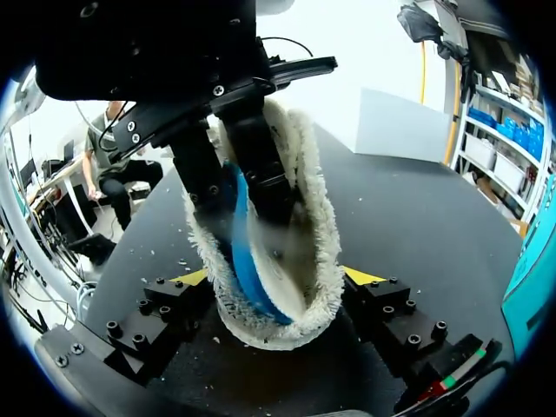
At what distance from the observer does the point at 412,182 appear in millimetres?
249

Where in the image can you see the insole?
(287, 287)

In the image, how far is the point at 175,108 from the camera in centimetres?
6.4

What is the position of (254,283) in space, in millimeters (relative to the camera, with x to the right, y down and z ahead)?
(-10, 33, 73)

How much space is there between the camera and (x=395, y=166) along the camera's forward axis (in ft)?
0.996

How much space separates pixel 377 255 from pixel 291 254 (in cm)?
8.9

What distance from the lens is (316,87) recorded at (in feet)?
3.830

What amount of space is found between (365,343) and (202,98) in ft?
0.520

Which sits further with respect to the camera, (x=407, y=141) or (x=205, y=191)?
(x=407, y=141)

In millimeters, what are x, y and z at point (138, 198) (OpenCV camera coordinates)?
(-1538, -88, 1574)

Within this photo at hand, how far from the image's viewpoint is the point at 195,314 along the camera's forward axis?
7.4cm

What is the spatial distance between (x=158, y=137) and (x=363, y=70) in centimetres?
159.1

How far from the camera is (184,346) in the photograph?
0.253 ft

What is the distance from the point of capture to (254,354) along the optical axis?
0.265ft

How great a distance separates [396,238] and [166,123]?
201 millimetres

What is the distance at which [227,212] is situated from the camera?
90 mm

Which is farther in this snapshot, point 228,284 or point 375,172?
point 375,172
